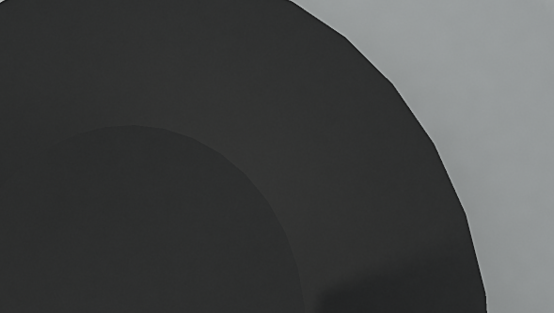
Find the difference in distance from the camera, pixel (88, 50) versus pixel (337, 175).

2.2 cm

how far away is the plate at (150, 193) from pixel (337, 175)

4.9 cm

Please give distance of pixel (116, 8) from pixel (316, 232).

7.5 cm

